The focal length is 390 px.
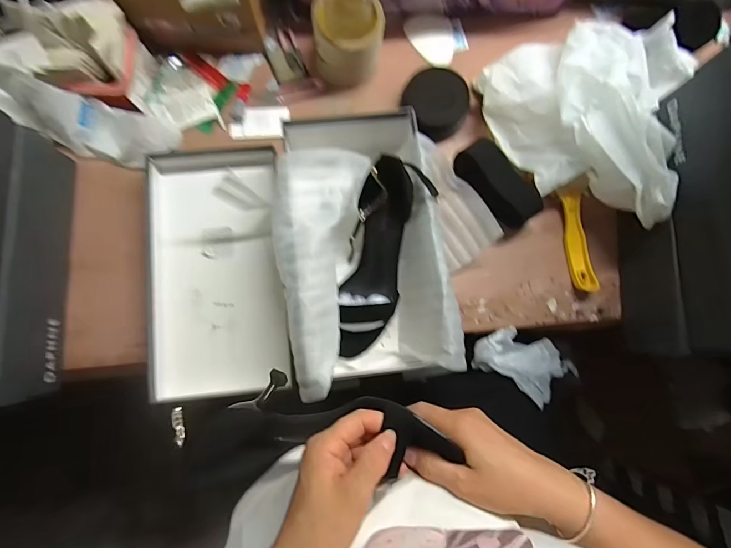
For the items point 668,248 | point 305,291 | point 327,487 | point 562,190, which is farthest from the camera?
point 562,190

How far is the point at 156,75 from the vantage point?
528mm

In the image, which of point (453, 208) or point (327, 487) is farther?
point (453, 208)

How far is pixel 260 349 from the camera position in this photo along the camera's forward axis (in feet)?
1.651

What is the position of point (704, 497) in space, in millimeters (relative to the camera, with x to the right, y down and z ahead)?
(696, 460, 810)

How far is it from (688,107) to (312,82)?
0.446 m

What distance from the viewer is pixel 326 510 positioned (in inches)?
10.61

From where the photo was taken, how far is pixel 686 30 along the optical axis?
21.61 inches

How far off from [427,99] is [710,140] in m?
0.313

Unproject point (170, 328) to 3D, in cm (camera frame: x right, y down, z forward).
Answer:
(-23.9, 6.7, 47.8)

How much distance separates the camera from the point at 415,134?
455 millimetres

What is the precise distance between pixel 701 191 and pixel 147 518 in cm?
138.1

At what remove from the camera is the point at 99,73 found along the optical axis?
0.491m

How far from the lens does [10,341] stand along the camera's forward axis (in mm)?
406

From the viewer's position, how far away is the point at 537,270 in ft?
1.728

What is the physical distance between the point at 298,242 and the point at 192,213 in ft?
0.602

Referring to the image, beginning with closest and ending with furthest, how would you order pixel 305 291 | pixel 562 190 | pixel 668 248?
pixel 305 291 < pixel 668 248 < pixel 562 190

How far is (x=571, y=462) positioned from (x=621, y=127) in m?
0.997

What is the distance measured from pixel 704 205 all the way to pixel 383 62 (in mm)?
417

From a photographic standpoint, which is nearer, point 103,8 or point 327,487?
point 327,487

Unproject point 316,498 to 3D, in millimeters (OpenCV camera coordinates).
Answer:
(-34, 158, 275)

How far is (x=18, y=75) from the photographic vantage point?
44.7cm
